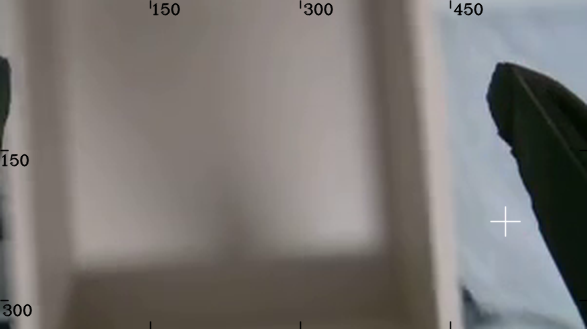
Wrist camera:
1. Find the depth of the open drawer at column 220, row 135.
Approximately 625 millimetres.
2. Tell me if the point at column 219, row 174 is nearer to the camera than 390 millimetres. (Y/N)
N.
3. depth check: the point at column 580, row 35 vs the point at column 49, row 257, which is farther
The point at column 580, row 35.
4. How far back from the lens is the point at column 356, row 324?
Approximately 644 millimetres.
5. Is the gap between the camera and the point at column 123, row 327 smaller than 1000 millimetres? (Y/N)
Y.
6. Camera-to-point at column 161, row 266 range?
Approximately 645 millimetres.
